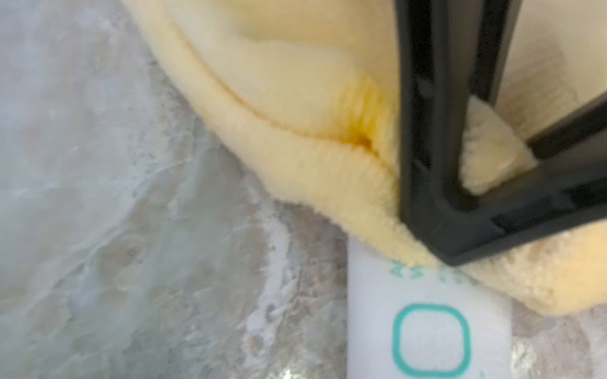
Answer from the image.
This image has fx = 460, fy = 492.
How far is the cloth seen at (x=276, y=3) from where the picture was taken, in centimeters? 11cm
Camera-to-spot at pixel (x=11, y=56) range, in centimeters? 15cm
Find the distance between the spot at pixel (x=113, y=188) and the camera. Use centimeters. 13cm
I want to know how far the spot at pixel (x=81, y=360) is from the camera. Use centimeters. 12cm
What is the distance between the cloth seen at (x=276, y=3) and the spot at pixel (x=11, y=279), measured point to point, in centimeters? 8cm
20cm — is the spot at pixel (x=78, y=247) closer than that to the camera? yes
